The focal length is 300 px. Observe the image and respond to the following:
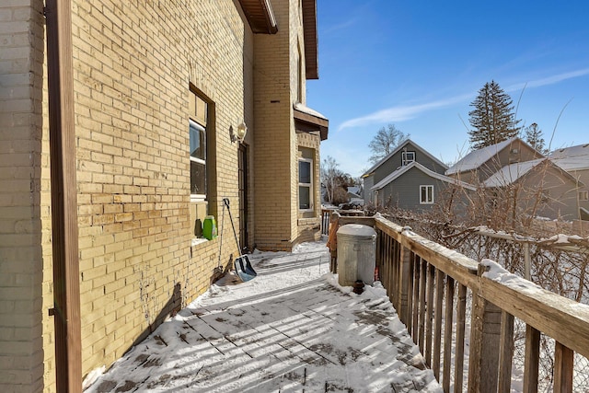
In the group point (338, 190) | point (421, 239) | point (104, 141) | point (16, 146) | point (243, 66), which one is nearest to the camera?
point (16, 146)

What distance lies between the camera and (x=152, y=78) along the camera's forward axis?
305 centimetres

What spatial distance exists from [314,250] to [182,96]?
5034mm

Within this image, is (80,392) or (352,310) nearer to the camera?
(80,392)

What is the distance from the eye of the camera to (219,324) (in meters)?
3.23

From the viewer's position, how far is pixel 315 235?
359 inches

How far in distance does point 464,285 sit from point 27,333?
265 centimetres

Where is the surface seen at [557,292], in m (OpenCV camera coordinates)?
(2.72, 0.99, 3.07)

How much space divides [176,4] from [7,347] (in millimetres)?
3675

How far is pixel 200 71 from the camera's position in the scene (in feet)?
14.0

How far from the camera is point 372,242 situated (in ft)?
14.0

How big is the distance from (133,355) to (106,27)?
274 centimetres

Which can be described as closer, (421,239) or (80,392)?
(80,392)

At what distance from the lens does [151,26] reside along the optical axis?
10.0 ft

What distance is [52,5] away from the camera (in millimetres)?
1816

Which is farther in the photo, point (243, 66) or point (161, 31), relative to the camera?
point (243, 66)

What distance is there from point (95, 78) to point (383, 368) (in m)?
3.17

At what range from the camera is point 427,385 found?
2.15 metres

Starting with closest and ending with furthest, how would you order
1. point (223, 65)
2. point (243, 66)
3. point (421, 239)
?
point (421, 239)
point (223, 65)
point (243, 66)

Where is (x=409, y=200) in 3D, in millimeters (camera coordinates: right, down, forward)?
(8302, 265, 21375)

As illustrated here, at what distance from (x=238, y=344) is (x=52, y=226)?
1.81 m

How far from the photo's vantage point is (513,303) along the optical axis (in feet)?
4.33

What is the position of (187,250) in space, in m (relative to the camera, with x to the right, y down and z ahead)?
(-1.36, 0.69, 3.77)
